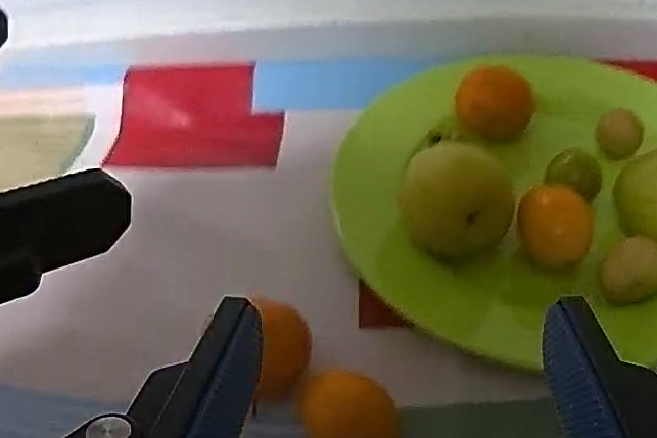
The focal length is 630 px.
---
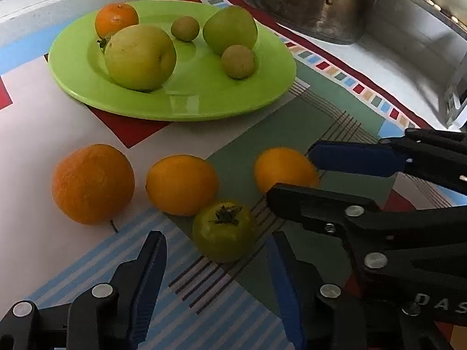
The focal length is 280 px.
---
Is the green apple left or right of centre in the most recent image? Left.
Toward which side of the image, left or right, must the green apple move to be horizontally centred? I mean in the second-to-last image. Left.
